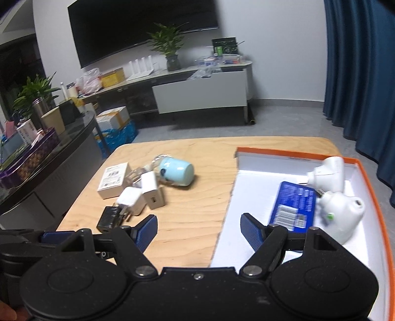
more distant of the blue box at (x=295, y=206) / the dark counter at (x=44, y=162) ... the dark counter
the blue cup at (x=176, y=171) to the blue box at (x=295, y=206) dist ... 7.6 inches
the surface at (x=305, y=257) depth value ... 2.3 inches
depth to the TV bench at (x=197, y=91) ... 42.8 inches
